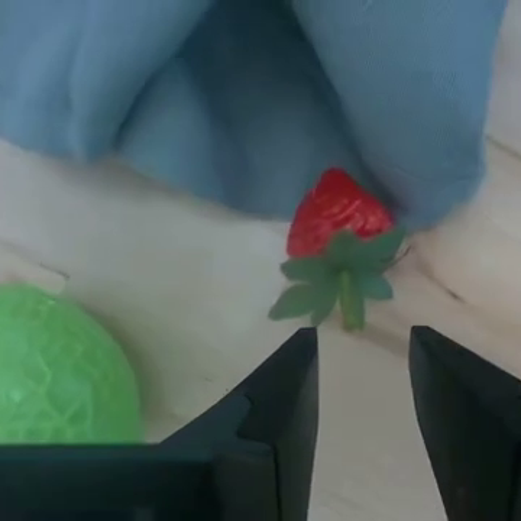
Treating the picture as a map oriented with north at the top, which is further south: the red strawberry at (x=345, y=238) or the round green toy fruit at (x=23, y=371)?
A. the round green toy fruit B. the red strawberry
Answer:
A
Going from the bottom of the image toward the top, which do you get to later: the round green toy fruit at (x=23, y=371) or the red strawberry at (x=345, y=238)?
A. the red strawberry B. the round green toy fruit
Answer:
A
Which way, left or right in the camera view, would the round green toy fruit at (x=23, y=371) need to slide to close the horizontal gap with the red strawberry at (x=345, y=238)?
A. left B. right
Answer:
B
